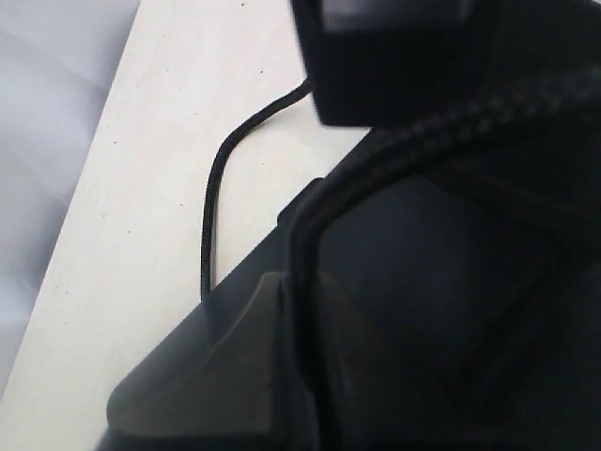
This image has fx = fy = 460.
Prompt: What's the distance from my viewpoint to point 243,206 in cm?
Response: 29.4 cm

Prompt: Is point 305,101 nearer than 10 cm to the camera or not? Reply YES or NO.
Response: NO

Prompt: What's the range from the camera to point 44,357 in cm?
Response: 34.6 cm

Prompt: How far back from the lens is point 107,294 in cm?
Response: 33.3 cm

